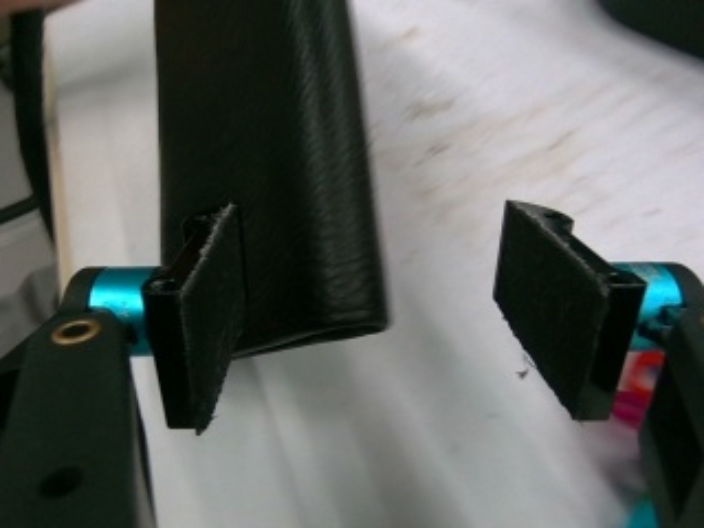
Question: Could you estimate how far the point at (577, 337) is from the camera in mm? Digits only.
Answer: 78

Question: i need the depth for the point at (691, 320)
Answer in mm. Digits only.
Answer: 73

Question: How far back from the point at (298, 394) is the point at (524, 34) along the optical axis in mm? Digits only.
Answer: 103

